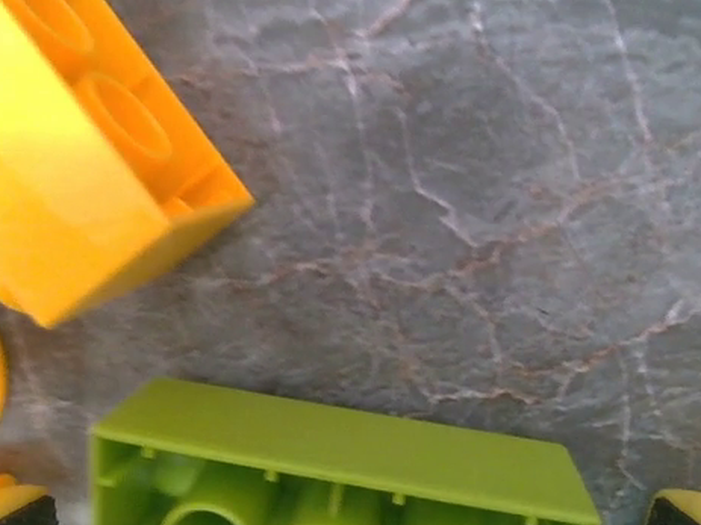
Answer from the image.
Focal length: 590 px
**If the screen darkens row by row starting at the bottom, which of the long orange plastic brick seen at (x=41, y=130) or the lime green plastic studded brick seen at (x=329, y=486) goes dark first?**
the lime green plastic studded brick

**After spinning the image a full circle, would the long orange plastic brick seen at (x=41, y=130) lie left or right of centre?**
left

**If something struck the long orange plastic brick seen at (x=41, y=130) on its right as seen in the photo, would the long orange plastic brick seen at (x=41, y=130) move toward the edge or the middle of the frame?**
the edge

